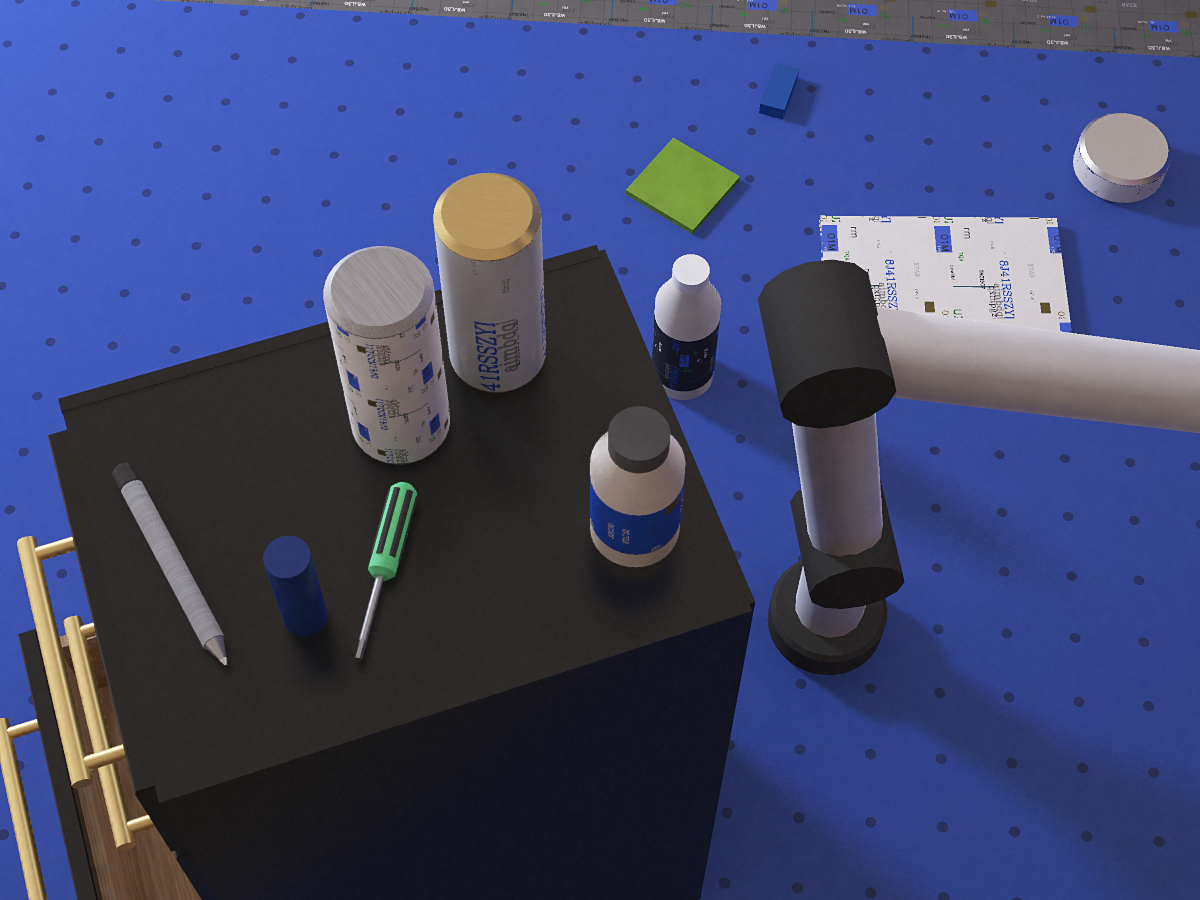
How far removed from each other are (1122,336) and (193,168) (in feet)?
2.852

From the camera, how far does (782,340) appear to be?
1167 mm

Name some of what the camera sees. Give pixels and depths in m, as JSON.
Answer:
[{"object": "can", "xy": [389, 353], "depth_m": 0.922}]

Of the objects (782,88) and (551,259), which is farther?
(782,88)

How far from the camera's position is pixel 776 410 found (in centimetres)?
167.6

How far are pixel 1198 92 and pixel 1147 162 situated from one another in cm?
13.8

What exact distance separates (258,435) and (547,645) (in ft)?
0.653

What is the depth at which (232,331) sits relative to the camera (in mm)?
1712

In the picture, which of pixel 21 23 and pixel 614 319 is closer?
pixel 614 319

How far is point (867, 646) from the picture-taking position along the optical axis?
1533 mm

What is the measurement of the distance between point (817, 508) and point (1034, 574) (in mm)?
338

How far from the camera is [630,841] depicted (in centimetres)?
125.9

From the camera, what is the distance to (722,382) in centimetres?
169.0

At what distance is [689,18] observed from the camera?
2.869 meters

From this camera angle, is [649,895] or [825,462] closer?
[825,462]

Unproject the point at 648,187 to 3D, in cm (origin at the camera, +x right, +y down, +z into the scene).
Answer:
(4.5, -24.4, 178.3)

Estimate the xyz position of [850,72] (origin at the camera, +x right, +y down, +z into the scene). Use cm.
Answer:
(24.3, -36.7, 186.0)

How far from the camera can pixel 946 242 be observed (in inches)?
68.92
